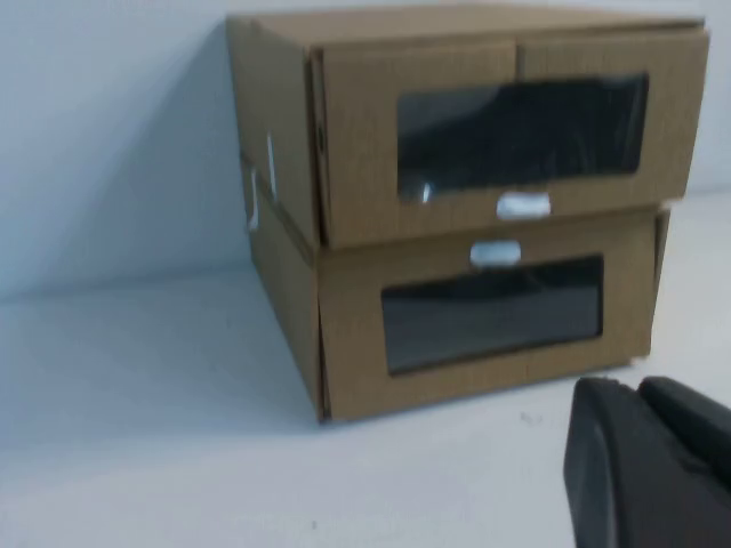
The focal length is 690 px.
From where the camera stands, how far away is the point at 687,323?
0.633 meters

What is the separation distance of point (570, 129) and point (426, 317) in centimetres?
16.3

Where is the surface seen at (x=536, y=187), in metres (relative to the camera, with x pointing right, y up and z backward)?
(0.115, 0.063, -0.475)

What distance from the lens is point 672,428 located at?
3.85 inches

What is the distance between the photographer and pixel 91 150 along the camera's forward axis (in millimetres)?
729

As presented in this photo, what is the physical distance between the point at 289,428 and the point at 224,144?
371 millimetres

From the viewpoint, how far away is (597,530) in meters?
0.101

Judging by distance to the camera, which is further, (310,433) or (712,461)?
(310,433)

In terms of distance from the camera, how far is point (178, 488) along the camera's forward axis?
1.534ft

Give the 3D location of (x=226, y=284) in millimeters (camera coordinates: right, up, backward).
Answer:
(-156, -5, -767)

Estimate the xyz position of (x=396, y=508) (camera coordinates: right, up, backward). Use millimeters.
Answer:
(18, -143, -438)

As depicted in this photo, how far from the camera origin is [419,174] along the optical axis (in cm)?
44.8

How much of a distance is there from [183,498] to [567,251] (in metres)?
0.319

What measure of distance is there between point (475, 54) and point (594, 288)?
212 millimetres

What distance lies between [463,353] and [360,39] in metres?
0.244

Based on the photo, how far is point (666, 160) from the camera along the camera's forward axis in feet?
1.619

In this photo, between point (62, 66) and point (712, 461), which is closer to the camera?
point (712, 461)

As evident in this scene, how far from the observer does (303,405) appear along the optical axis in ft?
1.794

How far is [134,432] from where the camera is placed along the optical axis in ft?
1.737

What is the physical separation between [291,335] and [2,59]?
392mm

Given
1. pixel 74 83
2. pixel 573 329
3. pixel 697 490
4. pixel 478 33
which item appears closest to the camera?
pixel 697 490

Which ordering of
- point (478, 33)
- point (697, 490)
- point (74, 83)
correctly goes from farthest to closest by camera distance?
point (74, 83)
point (478, 33)
point (697, 490)

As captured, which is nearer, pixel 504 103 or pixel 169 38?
pixel 504 103
